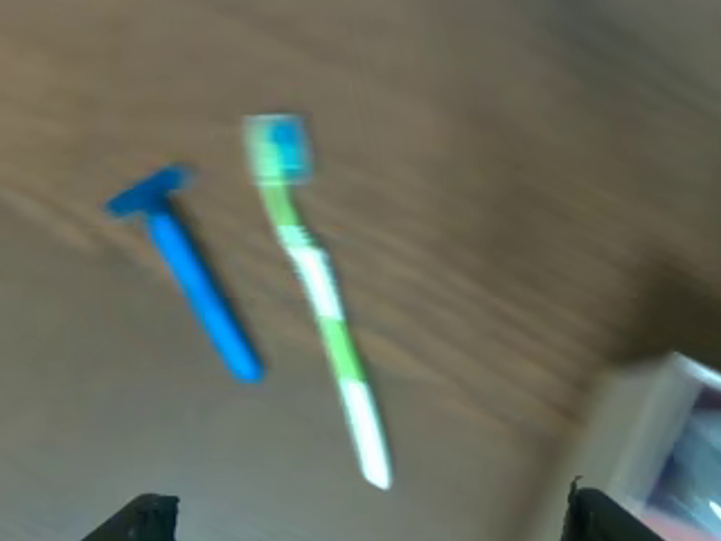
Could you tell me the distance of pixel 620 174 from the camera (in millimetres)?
380

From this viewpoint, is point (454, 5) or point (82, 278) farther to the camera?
point (454, 5)

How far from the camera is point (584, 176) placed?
0.38 meters

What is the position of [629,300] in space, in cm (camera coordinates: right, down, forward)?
(13.5, 1.5, 36.7)

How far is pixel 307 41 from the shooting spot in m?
0.39

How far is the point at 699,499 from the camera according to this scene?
25.3 centimetres

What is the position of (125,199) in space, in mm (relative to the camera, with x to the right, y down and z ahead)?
(-120, -36, 373)

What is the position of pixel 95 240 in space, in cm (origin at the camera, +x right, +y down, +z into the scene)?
(-13.4, -1.5, 37.0)

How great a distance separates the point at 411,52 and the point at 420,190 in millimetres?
77

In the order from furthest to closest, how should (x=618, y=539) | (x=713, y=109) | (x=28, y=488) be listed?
(x=713, y=109) > (x=28, y=488) > (x=618, y=539)

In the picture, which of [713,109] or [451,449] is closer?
[451,449]

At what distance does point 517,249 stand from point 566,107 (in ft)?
0.27

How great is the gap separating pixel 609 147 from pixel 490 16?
0.10 m

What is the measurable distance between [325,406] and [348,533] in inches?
2.34

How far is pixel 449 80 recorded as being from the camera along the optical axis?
39.0 centimetres

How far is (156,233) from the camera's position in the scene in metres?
0.36

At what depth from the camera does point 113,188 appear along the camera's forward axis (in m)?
0.38

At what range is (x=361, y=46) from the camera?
0.39m

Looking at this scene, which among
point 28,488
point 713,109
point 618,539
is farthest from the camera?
point 713,109

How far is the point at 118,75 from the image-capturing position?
0.39 meters

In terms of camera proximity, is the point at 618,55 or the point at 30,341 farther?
the point at 618,55

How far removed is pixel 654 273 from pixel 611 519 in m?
0.31

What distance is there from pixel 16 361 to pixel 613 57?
0.35m
